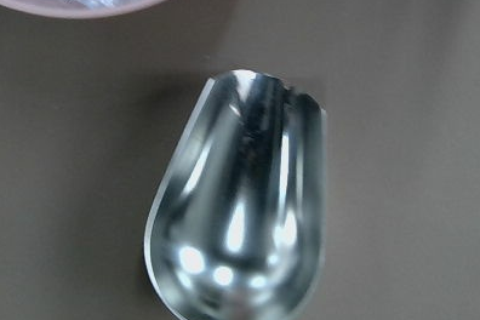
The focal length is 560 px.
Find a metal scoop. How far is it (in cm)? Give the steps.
Pixel: (233, 245)
Edges: (146, 228), (321, 234)
Size in pixels = √((321 − 146)² + (234 − 228)²) = 175 px
Real size ≈ 10.0 cm
Depth = focal length × real size ÷ size in pixels = 560 × 10.0 ÷ 175 = 32.0 cm
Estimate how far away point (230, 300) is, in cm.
30.3
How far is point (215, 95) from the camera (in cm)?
31.2
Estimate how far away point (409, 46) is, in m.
0.34
